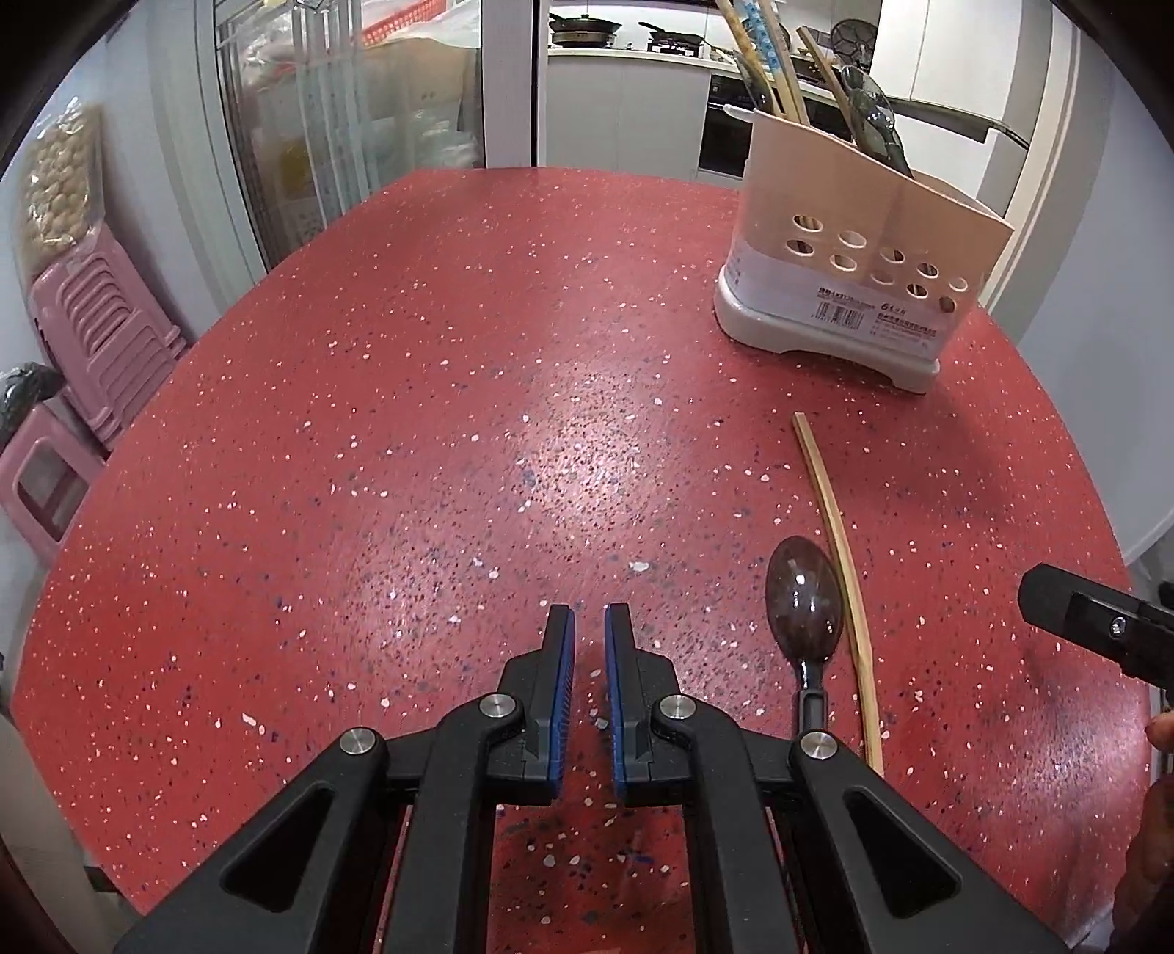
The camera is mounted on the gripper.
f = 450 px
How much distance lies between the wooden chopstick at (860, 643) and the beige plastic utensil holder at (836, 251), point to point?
Estimated: 18.2 centimeters.
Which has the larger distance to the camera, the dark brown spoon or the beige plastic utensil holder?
I'd go with the beige plastic utensil holder.
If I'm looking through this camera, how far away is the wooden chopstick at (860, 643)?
13.6 centimeters or so.
